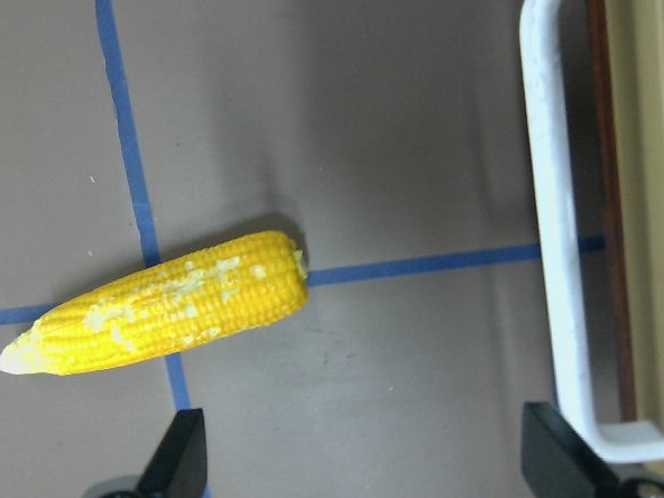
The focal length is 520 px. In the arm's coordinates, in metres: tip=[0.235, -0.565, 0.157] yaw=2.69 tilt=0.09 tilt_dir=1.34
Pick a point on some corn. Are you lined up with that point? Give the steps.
Corn: at (208, 295)
Going straight down, the gripper lands at: (334, 276)
Error right in the picture ≈ -0.067 m
Error up in the picture ≈ 0.004 m
Picture right, in the arm's axes = (cos(yaw), sin(yaw)) = (cos(2.69), sin(2.69)) = (-0.900, 0.436)
Picture up, in the arm's axes = (-sin(yaw), cos(yaw)) = (-0.436, -0.900)
Move = error right × picture right + error up × picture up = -0.067 × (-0.900, 0.436) + 0.004 × (-0.436, -0.900) = (0.059, -0.033) m
New position = tip + move = (0.235, -0.565) + (0.059, -0.033) = (0.294, -0.598) m
Length of the move = √(0.059² + (-0.033)²) = 0.068 m
Lined up (within 0.02 m)? 0.068 ≥ 0.02, so no
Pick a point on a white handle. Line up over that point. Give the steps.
White handle: at (624, 442)
Going straight down, the gripper lands at: (334, 276)
Error right in the picture ≈ 0.100 m
Error up in the picture ≈ -0.025 m
Picture right, in the arm's axes = (cos(yaw), sin(yaw)) = (cos(2.69), sin(2.69)) = (-0.900, 0.436)
Picture up, in the arm's axes = (-sin(yaw), cos(yaw)) = (-0.436, -0.900)
Move = error right × picture right + error up × picture up = 0.100 × (-0.900, 0.436) + (-0.025) × (-0.436, -0.900) = (-0.079, 0.066) m
New position = tip + move = (0.235, -0.565) + (-0.079, 0.066) = (0.156, -0.499) m
Length of the move = √((-0.079)² + 0.066²) = 0.103 m
Lined up to begin with (within 0.02 m)? 0.103 ≥ 0.02, so no
